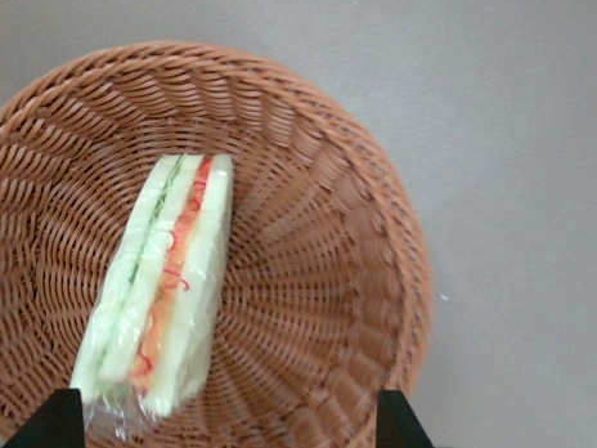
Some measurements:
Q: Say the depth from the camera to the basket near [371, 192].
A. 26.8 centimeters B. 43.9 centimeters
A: A.
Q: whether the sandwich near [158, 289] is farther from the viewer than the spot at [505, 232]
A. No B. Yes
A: A.
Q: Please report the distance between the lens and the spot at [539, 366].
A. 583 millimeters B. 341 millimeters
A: B.
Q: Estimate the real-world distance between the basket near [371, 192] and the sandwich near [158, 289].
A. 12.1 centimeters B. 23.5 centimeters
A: A.
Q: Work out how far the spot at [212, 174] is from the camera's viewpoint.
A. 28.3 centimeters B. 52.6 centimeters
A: A.
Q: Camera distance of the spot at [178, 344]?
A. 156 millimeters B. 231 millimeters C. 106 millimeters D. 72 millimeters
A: B.
